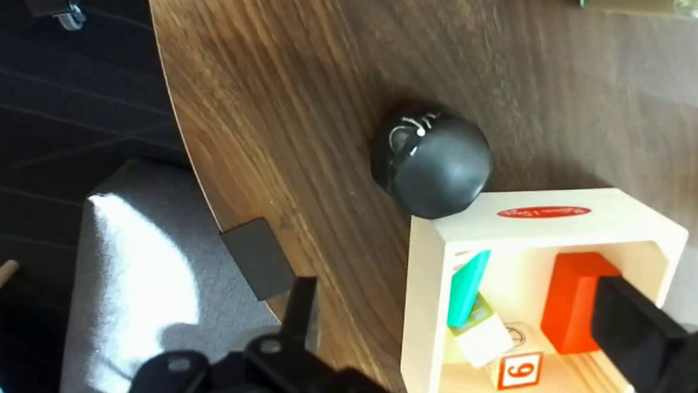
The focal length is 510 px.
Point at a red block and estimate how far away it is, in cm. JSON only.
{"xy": [566, 301], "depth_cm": 32.0}
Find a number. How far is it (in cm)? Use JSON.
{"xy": [520, 371], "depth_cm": 31.4}
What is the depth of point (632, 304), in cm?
13.8
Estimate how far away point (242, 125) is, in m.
0.26
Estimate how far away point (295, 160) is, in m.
0.28
